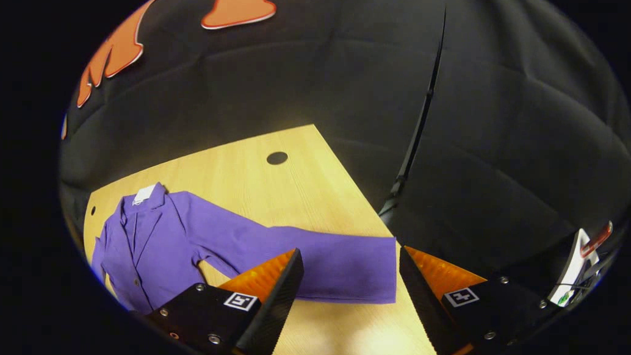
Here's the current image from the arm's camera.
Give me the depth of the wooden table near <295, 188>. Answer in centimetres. Around 40.4 centimetres.
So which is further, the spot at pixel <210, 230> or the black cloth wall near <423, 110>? The black cloth wall near <423, 110>.
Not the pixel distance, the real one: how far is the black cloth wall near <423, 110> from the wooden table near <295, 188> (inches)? Around 21.1 inches.
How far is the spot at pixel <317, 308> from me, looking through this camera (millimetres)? Around 211 millimetres.
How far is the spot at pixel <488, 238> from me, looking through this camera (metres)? Around 0.493 metres.
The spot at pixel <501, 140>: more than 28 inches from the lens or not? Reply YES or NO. NO.
